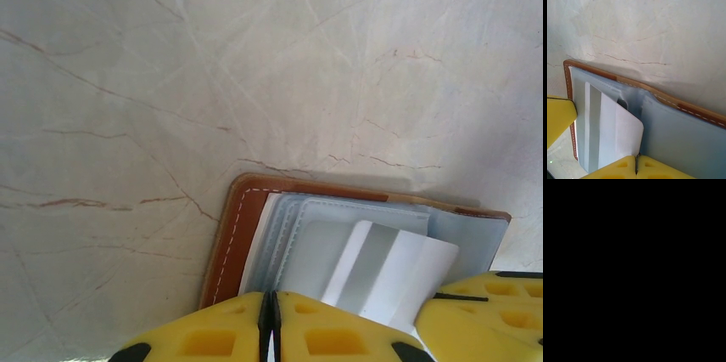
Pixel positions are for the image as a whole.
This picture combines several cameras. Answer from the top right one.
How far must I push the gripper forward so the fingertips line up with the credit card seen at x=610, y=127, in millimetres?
15 mm
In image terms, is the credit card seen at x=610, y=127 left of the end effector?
yes
